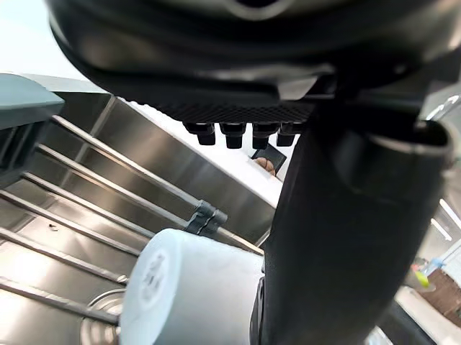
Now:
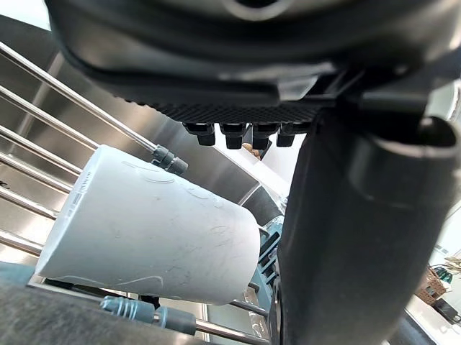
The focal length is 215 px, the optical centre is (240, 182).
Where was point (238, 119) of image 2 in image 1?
on the gripper
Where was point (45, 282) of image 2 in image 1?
out of view
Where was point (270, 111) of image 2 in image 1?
on the gripper
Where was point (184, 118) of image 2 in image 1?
on the gripper
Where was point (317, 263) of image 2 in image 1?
on the gripper
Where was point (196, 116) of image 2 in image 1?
on the gripper
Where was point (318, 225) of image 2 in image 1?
on the gripper
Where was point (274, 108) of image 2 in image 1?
on the gripper
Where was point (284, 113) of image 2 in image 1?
on the gripper
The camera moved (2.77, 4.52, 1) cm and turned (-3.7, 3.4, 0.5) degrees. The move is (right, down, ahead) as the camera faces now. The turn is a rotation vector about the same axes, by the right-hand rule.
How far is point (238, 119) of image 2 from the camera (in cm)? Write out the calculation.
In image 1: it moves with the camera, so can't triangulate
Depth: about 7.8 cm
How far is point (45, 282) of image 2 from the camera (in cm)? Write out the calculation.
In image 1: out of view, so can't triangulate
Depth: about 9.0 cm
